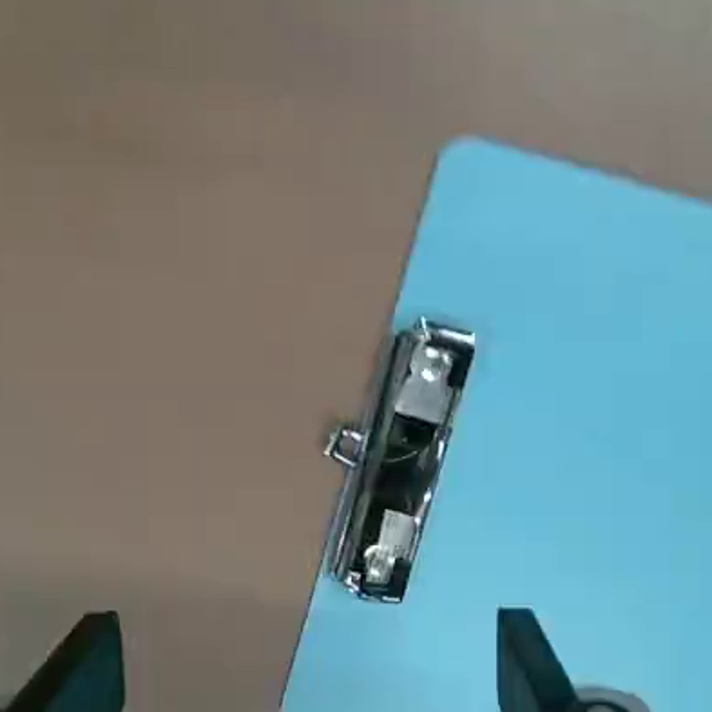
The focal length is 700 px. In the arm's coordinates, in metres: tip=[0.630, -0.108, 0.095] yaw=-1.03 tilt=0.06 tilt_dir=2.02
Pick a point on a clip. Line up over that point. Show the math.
Clip: pixel (397, 461)
Going straight down, the gripper lands at: (345, 503)
Error right in the picture ≈ 0.019 m
Error up in the picture ≈ 0.016 m
Picture right, in the arm's axes = (cos(yaw), sin(yaw)) = (cos(-1.03), sin(-1.03)) = (0.515, -0.857)
Picture up, in the arm's axes = (-sin(yaw), cos(yaw)) = (0.857, 0.515)
Move = error right × picture right + error up × picture up = 0.019 × (0.515, -0.857) + 0.016 × (0.857, 0.515) = (0.023, -0.008) m
Target = tip + move = (0.630, -0.108) + (0.023, -0.008) = (0.653, -0.116) m
Distance to move = √(0.023² + (-0.008)²) = 0.024 m
Lined up to begin with (within 0.02 m)? 0.024 ≥ 0.02, so no
